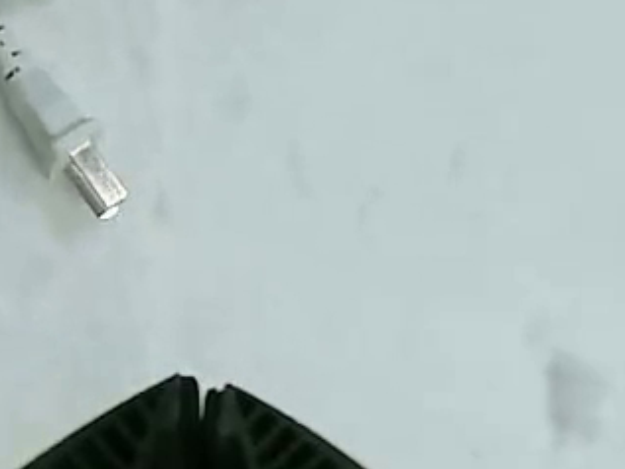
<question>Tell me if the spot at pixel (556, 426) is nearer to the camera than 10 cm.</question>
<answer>no</answer>
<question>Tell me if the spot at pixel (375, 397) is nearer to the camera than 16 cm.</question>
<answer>no</answer>
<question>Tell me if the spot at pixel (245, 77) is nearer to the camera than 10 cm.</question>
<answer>no</answer>
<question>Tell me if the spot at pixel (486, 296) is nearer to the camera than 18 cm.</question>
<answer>no</answer>
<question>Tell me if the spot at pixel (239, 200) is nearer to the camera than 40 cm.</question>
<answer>yes</answer>
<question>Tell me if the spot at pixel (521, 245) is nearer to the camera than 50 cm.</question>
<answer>yes</answer>
